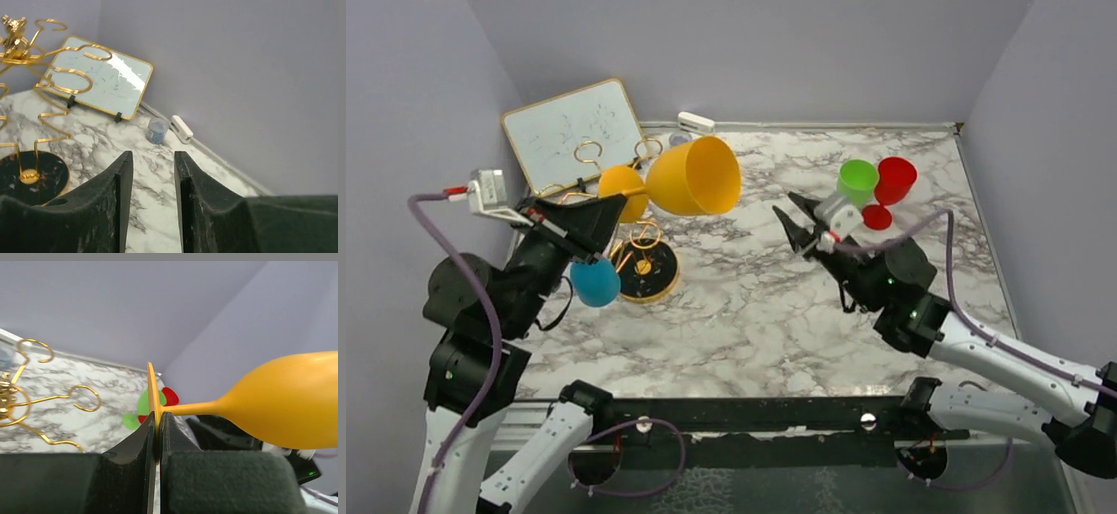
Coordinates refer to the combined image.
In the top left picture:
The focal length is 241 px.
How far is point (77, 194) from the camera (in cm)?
8.2
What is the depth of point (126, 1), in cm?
74.8
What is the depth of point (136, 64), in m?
0.78
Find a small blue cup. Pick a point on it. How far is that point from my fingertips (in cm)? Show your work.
Where the fingertips would meet: at (153, 155), depth: about 14.9 cm
Small blue cup: at (157, 130), depth: about 68.4 cm
Forward = object depth - fingertip depth = 68.4 - 14.9 = 53.5 cm
Right of the fingertips: about -1.5 cm
Down from the fingertips: about -0.5 cm
Distance = sqrt(forward^2 + right^2 + down^2) = sqrt(53.5^2 + (-1.5)^2 + (-0.5)^2) = 53.5 cm
